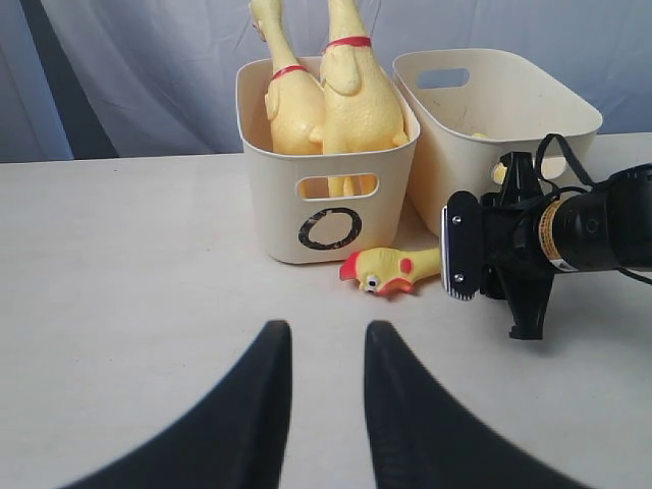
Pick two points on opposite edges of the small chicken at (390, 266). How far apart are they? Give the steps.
Real size ~ 4.6 cm
Opposite edges: (390, 248), (390, 293)
Size in pixels = 293 - 248 = 45 px
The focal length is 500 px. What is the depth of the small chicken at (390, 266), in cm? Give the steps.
Distance from the camera = focal length * real size / size in pixels = 500 * 4.6 / 45 = 51.1 cm
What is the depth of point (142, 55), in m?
0.856
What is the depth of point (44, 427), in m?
0.394
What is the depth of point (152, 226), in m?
0.592
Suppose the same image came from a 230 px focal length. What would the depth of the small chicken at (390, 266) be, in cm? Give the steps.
Distance from the camera = focal length * real size / size in pixels = 230 * 4.6 / 45 = 23.5 cm
